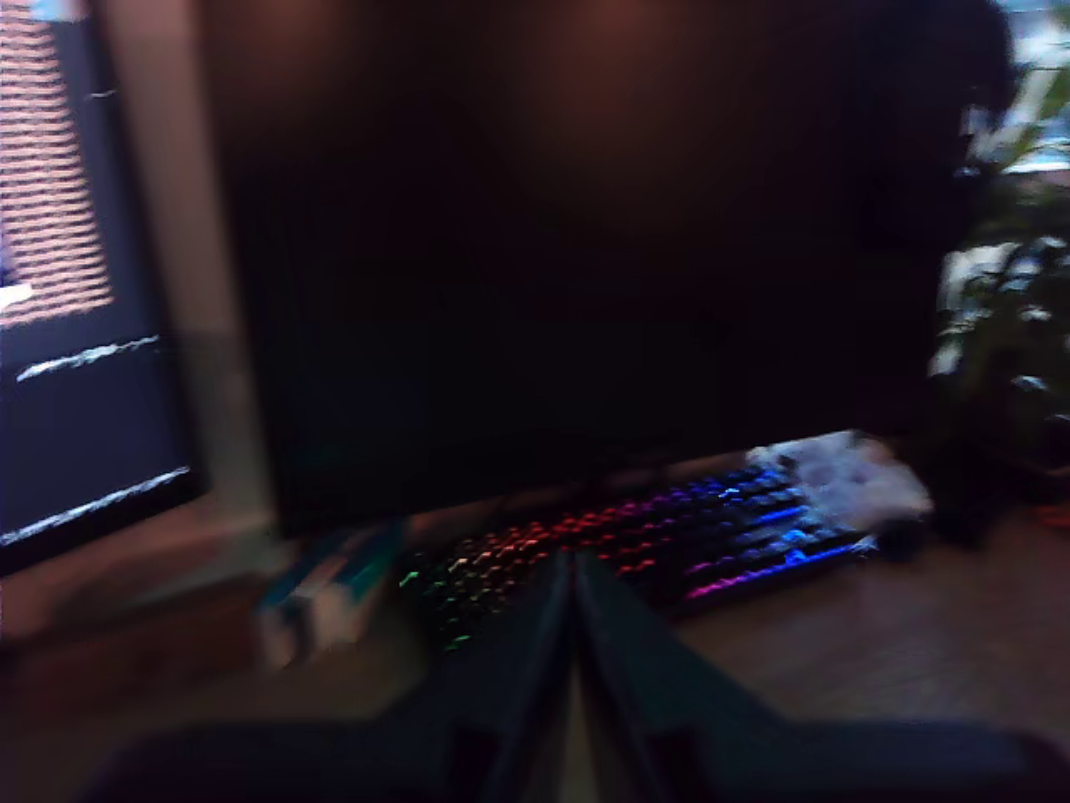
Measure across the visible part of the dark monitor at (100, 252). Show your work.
True size ≈ 26.8 cm
Edge pixels: (100, 52), (100, 534)
Size in the image = 534 - 52 = 482 px
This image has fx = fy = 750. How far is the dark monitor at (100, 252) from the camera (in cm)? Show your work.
Distance = focal length * true size / size in the image = 750 * 26.8 / 482 = 41.7 cm
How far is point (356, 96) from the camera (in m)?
0.405
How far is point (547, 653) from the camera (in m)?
0.094
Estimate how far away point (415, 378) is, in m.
0.478
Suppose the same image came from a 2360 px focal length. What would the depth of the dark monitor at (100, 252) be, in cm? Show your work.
Distance = focal length * true size / size in the image = 2360 * 26.8 / 482 = 131.2 cm
